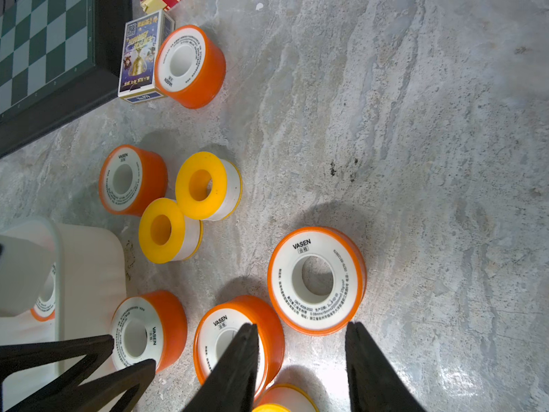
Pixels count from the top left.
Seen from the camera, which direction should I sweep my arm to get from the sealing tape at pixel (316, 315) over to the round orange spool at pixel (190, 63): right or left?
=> Left
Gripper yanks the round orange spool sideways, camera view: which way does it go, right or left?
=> Right
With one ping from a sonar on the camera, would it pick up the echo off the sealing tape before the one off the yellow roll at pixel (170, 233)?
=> Yes
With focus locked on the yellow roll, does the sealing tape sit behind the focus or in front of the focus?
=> In front of the focus
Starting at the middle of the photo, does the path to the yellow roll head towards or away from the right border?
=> Away from
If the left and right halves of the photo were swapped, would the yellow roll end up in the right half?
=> Yes
